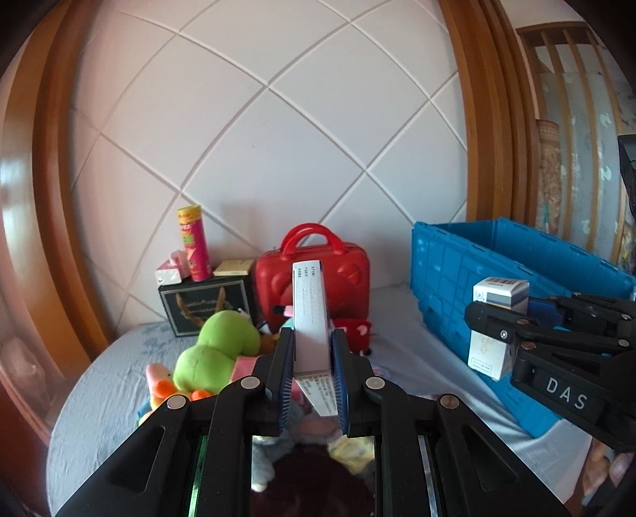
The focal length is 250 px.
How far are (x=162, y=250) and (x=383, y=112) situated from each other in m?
0.876

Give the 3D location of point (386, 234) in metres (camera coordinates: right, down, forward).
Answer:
(0.262, -0.133, 0.850)

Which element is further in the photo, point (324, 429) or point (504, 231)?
point (504, 231)

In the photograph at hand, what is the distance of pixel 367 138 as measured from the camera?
70.8cm

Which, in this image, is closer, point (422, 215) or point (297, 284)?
point (297, 284)

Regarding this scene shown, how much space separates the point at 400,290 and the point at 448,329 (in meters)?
0.390

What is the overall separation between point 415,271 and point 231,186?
0.585 meters

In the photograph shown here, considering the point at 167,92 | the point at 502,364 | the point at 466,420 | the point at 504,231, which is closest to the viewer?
the point at 466,420

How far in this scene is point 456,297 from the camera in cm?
45.6

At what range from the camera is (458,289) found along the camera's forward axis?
449 mm

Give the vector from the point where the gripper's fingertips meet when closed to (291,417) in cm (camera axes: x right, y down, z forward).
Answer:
(-3.1, 17.2, 17.4)

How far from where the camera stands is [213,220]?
0.706m

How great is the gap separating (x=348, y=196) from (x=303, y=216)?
16.3cm

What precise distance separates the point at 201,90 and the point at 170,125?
0.144m

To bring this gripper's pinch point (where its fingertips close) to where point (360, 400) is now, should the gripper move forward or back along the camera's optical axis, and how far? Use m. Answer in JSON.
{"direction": "back", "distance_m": 0.063}

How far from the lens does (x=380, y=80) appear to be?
2.069 feet

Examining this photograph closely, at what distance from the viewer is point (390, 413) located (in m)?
0.057

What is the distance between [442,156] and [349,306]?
2.257 ft

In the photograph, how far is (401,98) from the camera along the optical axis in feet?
2.193

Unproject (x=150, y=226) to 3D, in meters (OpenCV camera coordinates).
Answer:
(-0.531, -0.146, 0.660)

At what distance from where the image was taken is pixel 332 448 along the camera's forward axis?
0.285 metres

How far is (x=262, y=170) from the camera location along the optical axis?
684 millimetres

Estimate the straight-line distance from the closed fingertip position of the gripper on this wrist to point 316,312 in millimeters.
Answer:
17

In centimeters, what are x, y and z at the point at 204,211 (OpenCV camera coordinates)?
(-33.7, -18.6, 68.8)

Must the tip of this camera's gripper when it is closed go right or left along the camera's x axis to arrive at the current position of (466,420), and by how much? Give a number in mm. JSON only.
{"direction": "right", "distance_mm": 42}

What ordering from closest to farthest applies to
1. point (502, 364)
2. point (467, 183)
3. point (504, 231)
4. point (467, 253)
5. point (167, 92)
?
point (502, 364)
point (467, 253)
point (167, 92)
point (504, 231)
point (467, 183)
